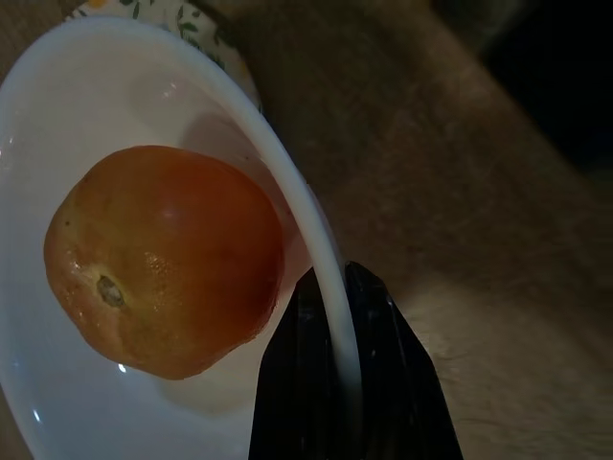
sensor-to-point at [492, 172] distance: 15.3 centimeters
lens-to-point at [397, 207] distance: 16.8 centimeters
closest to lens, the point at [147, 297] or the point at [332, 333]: The point at [332, 333]
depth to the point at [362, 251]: 17.6 centimeters
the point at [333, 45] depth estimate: 17.2 centimeters
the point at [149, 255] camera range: 9.0 centimeters
